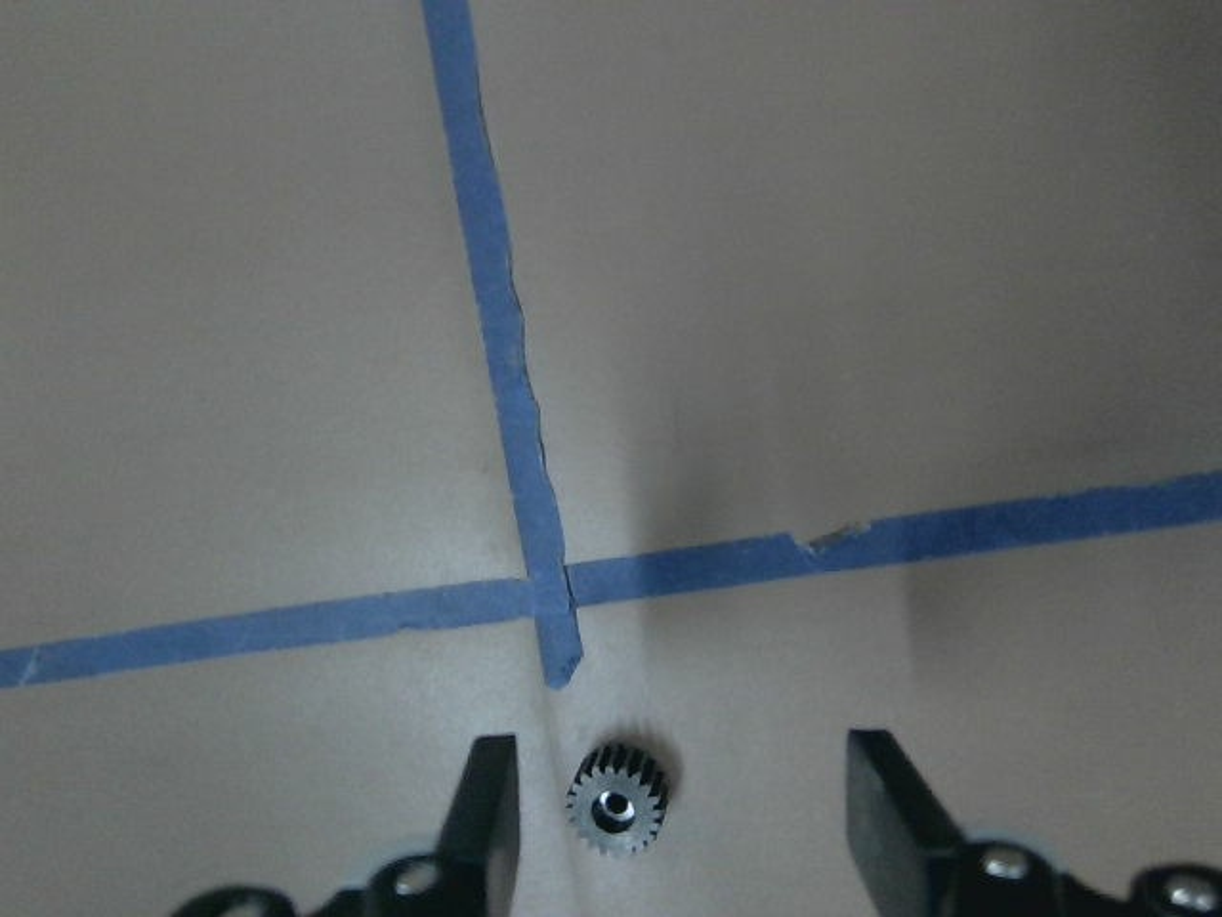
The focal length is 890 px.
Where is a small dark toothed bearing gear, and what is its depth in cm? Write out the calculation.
Position in the image: (617, 793)
Endpoints: (601, 850), (634, 749)
Size in pixels = √((634 - 601)² + (850 - 749)²) = 106 px
Real size ≈ 2.4 cm
Depth = focal length · real size / size in pixels = 890 · 2.4 / 106 = 20.2 cm
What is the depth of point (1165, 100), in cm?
16.8
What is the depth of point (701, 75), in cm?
18.2
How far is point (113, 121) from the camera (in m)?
0.205
